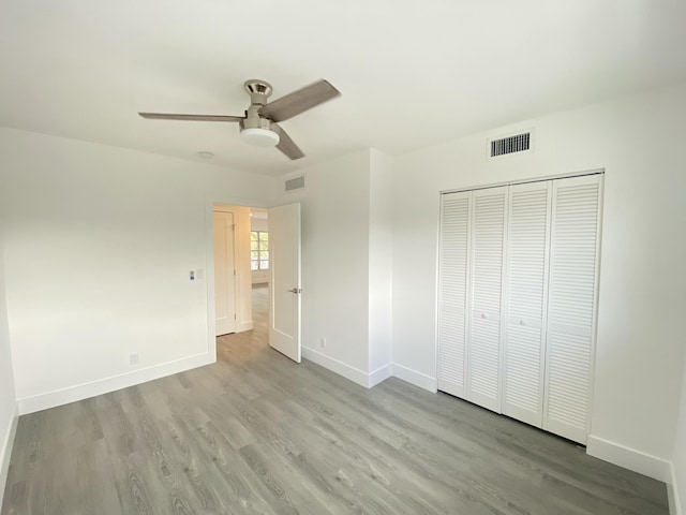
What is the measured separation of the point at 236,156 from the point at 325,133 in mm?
1196

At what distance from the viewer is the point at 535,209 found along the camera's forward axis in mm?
2277

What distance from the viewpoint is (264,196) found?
405cm

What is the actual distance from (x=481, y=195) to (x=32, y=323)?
13.5 feet

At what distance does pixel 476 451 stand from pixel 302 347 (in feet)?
7.50

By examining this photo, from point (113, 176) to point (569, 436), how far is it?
15.0 feet

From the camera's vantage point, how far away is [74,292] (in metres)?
2.76

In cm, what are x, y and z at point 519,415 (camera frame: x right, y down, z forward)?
(146, 131, 243)

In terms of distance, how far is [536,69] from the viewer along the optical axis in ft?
5.34

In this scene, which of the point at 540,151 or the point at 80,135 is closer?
the point at 540,151

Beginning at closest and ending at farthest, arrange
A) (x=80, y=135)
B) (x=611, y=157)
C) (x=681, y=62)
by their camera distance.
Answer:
1. (x=681, y=62)
2. (x=611, y=157)
3. (x=80, y=135)

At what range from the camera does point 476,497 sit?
5.70 feet

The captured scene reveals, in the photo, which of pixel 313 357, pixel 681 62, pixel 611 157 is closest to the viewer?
pixel 681 62

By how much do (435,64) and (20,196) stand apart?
3427mm

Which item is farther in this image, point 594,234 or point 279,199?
point 279,199

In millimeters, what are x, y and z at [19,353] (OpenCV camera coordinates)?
(-2804, 832, 2541)

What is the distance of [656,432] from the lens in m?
1.84

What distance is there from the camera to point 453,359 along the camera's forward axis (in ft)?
9.23

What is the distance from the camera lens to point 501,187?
8.05 ft

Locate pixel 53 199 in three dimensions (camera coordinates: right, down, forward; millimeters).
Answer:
(-2608, -526, 2635)

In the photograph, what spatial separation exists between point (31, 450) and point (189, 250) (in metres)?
2.02

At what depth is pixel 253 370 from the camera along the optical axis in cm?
342

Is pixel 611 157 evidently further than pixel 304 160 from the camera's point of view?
No
